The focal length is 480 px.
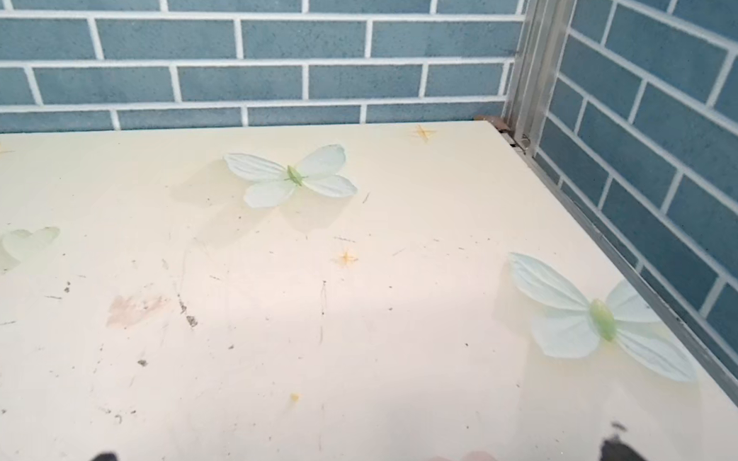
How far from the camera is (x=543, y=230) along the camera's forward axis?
0.37 m

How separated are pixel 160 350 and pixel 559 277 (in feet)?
0.82

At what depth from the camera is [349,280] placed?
0.30m

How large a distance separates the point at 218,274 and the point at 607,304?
24.4 centimetres

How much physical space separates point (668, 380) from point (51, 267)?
0.36 metres

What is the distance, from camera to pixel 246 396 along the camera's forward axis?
237 mm

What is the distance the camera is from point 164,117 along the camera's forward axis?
0.44 metres

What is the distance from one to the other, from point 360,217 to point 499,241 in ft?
0.33

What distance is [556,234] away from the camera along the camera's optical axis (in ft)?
1.20

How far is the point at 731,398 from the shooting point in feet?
0.89

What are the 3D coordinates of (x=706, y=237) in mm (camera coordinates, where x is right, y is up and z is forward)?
(225, -3, 335)

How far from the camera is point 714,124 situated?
31.9 centimetres

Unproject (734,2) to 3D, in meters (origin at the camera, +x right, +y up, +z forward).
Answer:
(0.223, 0.131, 0.295)

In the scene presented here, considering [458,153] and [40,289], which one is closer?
[40,289]

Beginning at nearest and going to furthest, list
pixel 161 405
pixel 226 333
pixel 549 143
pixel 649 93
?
pixel 161 405 < pixel 226 333 < pixel 649 93 < pixel 549 143

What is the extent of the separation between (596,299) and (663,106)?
149 mm

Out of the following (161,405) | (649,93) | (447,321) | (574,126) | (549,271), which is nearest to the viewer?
(161,405)

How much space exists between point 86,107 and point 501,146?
0.40 m

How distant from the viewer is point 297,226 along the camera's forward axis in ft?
1.12

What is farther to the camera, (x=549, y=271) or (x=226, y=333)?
(x=549, y=271)

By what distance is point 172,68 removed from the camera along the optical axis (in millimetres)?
416

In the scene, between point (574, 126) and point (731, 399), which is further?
point (574, 126)

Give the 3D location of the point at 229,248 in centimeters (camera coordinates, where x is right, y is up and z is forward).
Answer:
(-9.3, -1.1, 31.5)
